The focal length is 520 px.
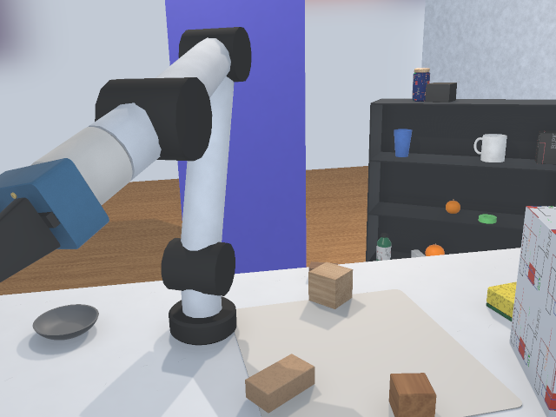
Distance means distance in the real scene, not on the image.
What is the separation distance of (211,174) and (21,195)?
0.394m

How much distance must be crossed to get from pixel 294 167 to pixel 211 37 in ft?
5.736

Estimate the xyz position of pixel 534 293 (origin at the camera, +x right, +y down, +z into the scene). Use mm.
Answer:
(318, 105, 661)

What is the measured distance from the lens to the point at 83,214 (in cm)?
37.7

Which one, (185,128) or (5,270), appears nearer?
(5,270)

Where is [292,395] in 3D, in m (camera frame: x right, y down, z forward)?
(0.017, 0.231, 0.640)

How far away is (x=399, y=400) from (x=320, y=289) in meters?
0.303

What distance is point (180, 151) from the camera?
0.475m

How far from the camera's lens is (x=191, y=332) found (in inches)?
29.53

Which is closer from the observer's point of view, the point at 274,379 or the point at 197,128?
the point at 197,128

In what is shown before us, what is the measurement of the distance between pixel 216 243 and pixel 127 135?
33.6cm

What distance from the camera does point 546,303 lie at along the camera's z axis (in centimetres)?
62.1

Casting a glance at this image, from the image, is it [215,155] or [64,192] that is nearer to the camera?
[64,192]

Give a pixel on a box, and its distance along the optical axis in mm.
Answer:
(280, 382), 628 mm

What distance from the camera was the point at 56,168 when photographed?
363mm

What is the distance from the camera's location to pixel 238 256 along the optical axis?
8.404 feet

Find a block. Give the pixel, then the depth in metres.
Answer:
(412, 395), 0.584 metres

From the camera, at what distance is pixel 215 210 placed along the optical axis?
0.756 meters

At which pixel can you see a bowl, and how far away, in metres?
(66, 321), 0.825 metres

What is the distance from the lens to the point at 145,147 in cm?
45.7
